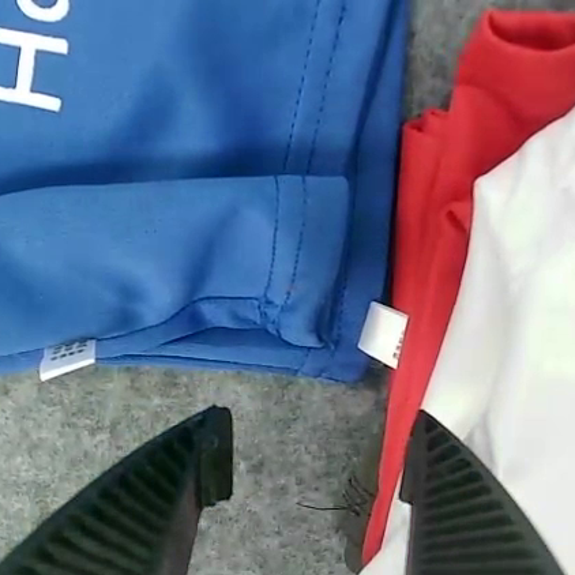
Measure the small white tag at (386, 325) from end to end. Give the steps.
True size ≈ 1.5 cm
Opposite edges: (376, 358), (392, 308)
Apparent size = √((392 − 376)² + (358 − 308)²) = 52 px
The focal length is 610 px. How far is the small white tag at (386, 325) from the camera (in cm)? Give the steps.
Depth = focal length × true size ÷ apparent size = 610 × 1.5 ÷ 52 = 17.6 cm
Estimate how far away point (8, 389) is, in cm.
19.2
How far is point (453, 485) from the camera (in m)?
0.10
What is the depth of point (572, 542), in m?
0.12
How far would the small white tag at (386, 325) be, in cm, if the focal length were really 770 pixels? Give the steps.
Depth = focal length × true size ÷ apparent size = 770 × 1.5 ÷ 52 = 22.2 cm
